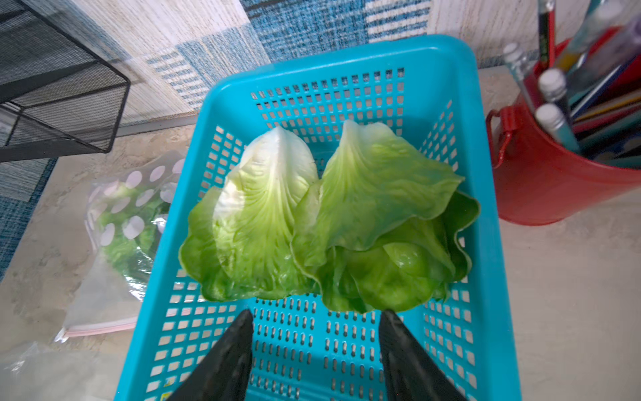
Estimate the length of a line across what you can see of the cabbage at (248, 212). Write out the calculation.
Physical span ≈ 15.1 cm
Endpoints: (245, 298), (251, 142)
Span in the image = √((251 − 245)² + (298 − 142)²) = 156 px
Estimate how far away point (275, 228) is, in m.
0.200
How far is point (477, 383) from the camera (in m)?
0.124
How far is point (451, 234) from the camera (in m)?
0.136
